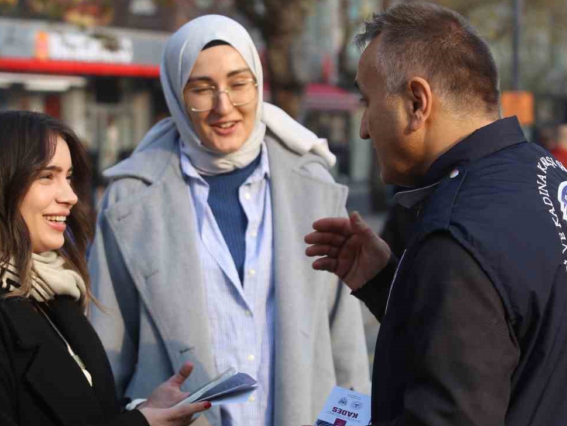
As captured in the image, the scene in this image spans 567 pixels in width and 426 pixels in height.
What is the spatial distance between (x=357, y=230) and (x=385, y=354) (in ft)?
2.11

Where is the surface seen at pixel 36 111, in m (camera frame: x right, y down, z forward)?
(-0.56, -0.23, 2.68)

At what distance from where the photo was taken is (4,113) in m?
2.58

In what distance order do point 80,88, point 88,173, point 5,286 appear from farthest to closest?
point 80,88
point 88,173
point 5,286

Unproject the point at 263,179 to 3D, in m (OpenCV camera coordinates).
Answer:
(-0.06, -0.10, 3.50)

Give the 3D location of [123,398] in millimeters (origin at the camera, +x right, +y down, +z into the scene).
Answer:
(-445, 514, 3293)

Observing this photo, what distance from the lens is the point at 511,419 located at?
2.09 meters

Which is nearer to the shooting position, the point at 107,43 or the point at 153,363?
the point at 153,363

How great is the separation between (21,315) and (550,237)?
3.46 ft

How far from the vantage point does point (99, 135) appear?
3223 cm

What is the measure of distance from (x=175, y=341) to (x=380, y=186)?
24117 mm

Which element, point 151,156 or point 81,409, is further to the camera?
point 151,156

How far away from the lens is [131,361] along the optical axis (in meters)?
3.42

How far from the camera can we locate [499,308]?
202cm

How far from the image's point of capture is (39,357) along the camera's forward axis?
238 cm

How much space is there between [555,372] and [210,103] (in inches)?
62.5

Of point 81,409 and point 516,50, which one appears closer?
point 81,409

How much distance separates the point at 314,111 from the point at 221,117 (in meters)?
33.4

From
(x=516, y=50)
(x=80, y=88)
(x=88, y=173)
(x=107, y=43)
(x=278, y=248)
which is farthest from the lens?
(x=80, y=88)

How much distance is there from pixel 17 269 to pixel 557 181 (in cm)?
110

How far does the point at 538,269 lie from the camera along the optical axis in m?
2.05

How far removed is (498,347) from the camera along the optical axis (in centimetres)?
202

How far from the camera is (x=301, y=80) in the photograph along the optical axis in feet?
57.0
